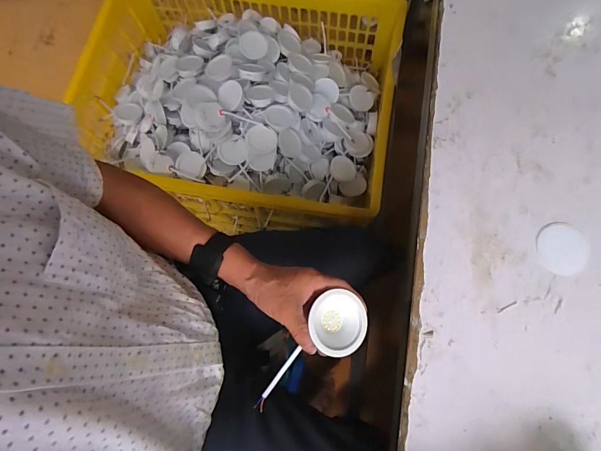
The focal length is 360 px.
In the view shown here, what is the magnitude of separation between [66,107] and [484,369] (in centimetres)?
53.3

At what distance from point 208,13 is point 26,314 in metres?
1.166

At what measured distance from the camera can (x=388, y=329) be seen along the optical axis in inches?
43.75

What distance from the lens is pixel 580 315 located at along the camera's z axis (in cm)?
41.7

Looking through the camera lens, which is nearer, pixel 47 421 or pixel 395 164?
pixel 47 421

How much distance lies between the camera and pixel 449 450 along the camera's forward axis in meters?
0.385

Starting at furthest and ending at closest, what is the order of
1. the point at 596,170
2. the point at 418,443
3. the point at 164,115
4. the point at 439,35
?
the point at 164,115, the point at 439,35, the point at 596,170, the point at 418,443

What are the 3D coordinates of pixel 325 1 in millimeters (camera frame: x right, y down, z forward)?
(69, -616, 991)

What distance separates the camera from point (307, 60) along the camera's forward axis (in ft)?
3.246

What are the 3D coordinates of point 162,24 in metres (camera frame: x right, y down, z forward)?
(-0.452, -0.657, 1.179)

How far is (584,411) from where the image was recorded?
1.282 ft

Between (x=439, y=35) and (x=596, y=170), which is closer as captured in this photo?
(x=596, y=170)

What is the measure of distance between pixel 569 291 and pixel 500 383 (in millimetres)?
139

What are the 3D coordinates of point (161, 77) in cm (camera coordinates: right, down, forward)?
(-35.7, -38.1, 92.6)

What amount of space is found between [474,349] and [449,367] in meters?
0.036

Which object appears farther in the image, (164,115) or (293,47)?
(293,47)

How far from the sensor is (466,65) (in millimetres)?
512

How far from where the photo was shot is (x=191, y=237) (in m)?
0.415

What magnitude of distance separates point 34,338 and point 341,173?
81.8cm

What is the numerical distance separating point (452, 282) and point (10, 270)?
1.382 ft

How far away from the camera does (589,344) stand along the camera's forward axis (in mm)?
410

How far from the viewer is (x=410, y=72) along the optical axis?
123.1 cm

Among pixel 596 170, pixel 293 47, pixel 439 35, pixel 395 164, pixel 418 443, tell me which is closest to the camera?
pixel 418 443
